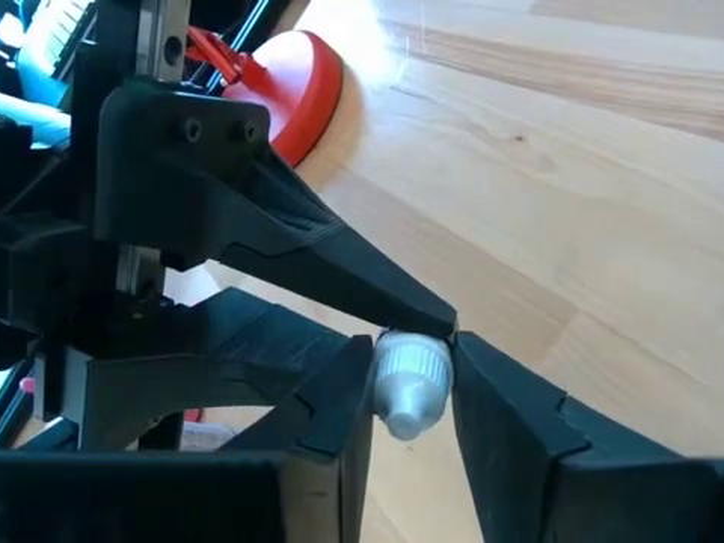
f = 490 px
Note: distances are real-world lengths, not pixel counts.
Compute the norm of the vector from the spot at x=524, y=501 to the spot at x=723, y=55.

~25.2 cm

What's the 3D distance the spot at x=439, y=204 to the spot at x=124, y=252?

roughly 20.8 cm

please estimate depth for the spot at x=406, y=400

Somewhere near 9.1 cm.

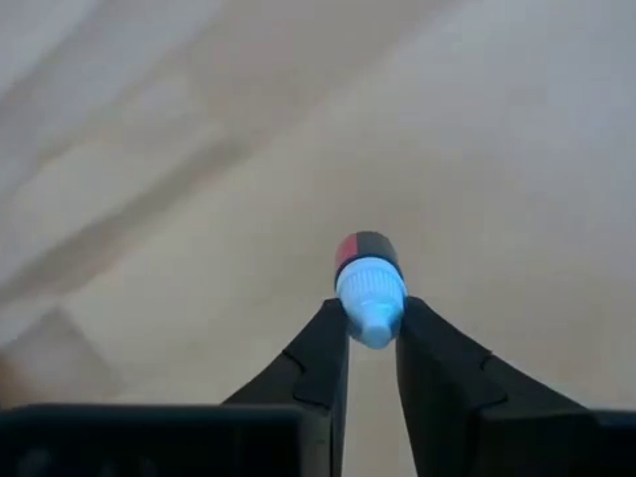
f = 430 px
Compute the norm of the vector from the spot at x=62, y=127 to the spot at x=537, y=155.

~18.3 cm

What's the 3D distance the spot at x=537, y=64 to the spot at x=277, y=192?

roughly 10.6 cm

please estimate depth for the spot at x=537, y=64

Somewhere near 15.5 cm.

